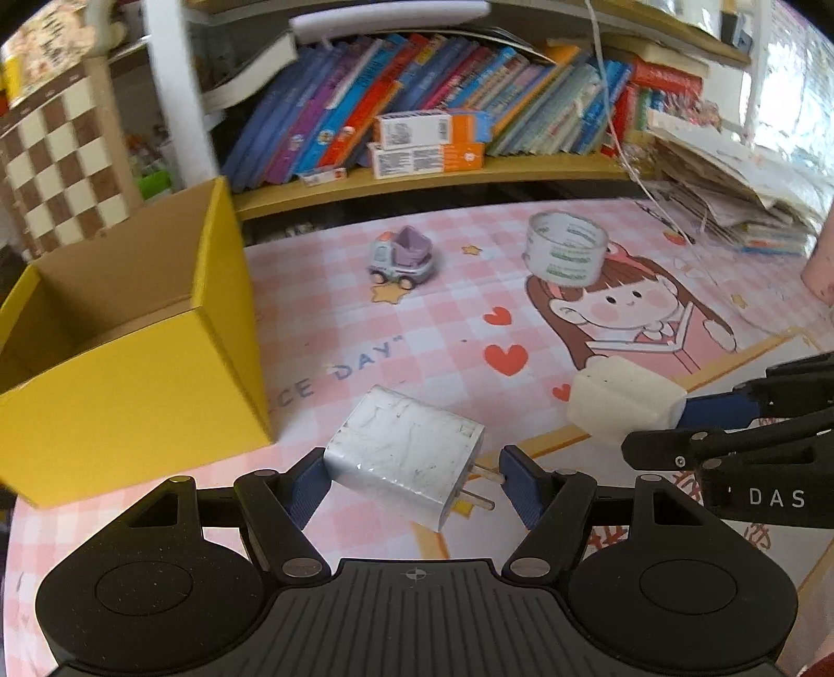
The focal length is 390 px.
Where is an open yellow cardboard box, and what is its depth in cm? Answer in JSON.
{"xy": [130, 364], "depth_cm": 15.9}
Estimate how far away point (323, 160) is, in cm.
46.8
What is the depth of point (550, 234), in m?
0.393
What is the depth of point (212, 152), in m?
0.349
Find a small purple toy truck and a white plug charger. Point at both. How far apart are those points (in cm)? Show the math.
Small purple toy truck: at (401, 257), depth ≈ 33.8 cm
White plug charger: at (404, 460), depth ≈ 13.2 cm
Offset in the image plane ≈ 12.7 cm
Depth offset = 33.8 - 13.2 = 20.6 cm
Straight-line distance = √(offset in the image plane² + depth offset²) = √(12.7² + 20.6²) = 24.2 cm
